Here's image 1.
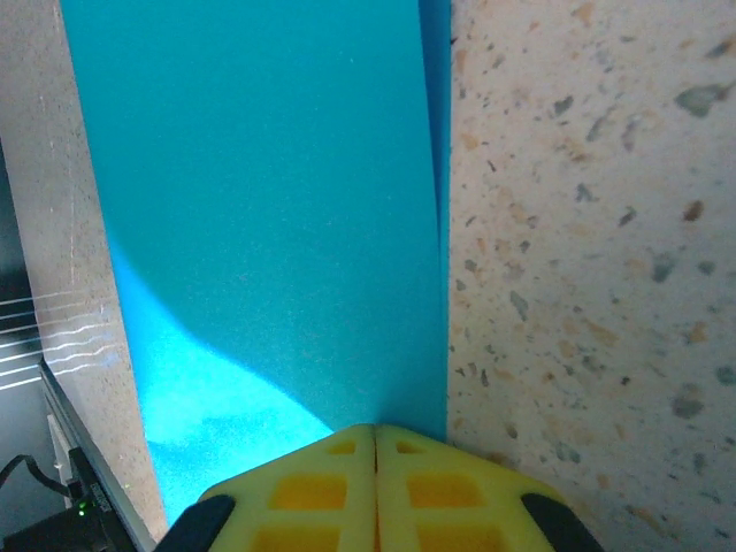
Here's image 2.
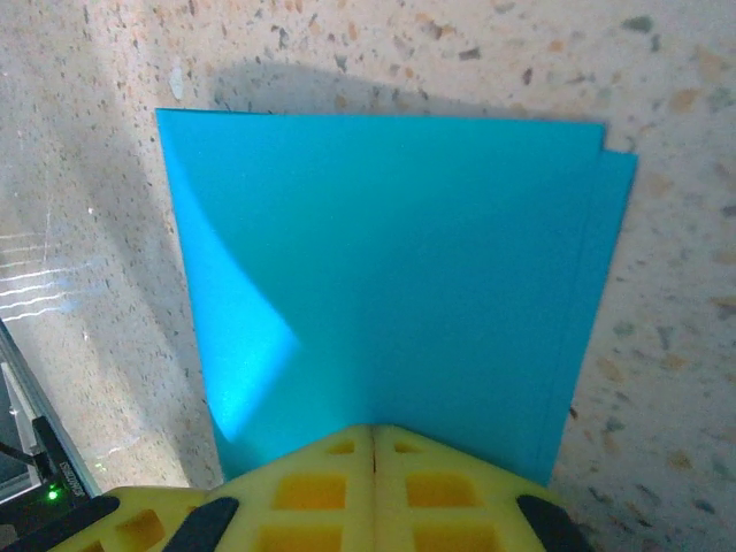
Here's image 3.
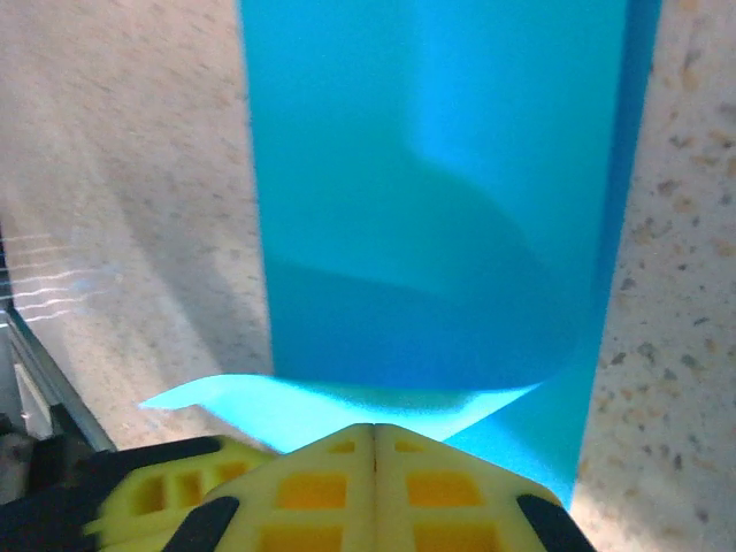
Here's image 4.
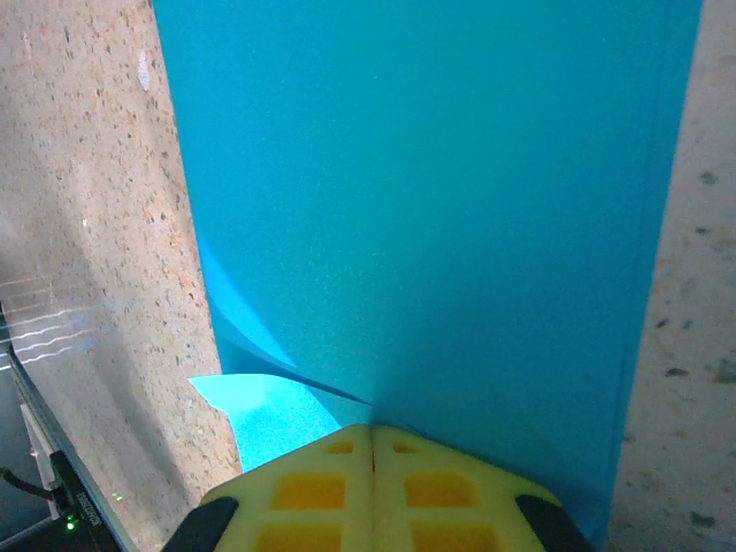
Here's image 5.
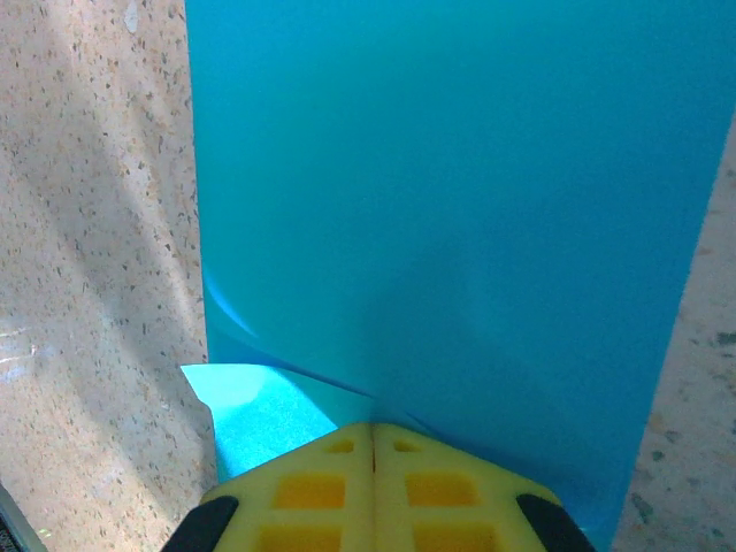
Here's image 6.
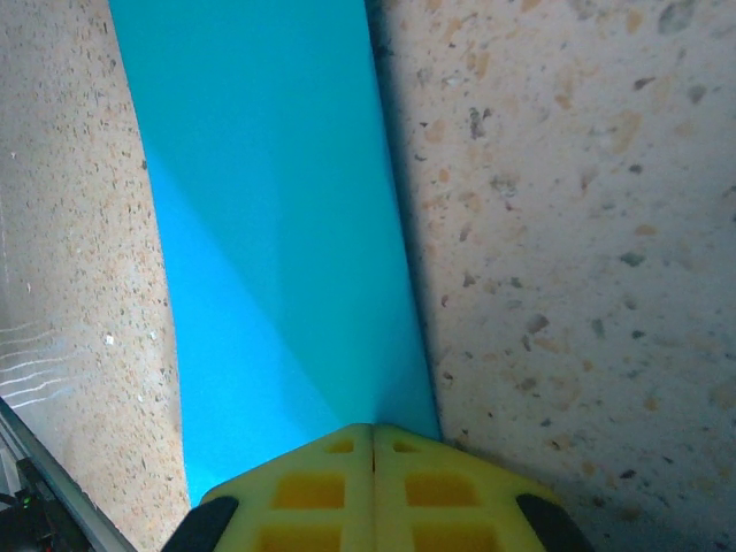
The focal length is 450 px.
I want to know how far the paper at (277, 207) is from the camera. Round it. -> 10 cm
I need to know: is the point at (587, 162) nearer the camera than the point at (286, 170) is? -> yes
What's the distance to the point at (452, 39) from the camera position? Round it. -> 7 cm
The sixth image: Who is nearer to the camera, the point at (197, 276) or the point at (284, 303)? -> the point at (284, 303)
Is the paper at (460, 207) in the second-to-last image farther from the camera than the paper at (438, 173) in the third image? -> no
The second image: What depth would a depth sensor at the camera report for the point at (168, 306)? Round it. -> 16 cm
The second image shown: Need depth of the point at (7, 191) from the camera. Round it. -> 31 cm
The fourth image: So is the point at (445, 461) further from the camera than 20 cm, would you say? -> no
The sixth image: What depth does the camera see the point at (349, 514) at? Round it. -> 6 cm
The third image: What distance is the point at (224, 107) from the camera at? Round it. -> 15 cm
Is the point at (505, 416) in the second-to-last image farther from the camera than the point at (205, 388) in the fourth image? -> no
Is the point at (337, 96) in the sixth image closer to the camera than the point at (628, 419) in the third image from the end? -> no
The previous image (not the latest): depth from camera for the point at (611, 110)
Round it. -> 6 cm
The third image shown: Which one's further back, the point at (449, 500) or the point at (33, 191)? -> the point at (33, 191)
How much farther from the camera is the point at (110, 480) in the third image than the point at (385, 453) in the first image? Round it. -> 5 cm
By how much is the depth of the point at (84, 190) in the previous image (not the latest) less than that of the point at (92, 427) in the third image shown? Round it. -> 20 cm
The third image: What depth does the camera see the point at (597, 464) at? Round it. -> 9 cm
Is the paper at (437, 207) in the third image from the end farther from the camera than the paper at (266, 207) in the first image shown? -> no
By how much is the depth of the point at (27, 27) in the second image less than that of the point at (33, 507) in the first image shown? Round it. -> 43 cm
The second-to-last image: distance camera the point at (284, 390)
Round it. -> 11 cm
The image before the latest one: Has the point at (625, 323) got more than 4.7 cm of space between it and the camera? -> yes
